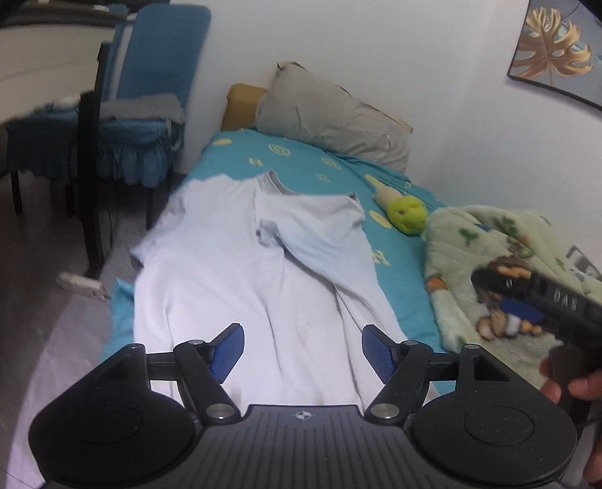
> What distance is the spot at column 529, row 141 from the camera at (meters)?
0.809 meters, roughly.
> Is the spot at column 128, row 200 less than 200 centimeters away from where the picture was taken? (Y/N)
Y
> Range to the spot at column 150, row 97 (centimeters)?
The camera is 91.2 centimeters from the spot at column 150, row 97.
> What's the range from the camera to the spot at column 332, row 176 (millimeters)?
Its depth is about 869 millimeters.
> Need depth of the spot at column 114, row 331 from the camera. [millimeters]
It's 275 millimeters away.
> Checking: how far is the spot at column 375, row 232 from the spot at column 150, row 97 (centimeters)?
About 106.9 centimeters, straight-line.
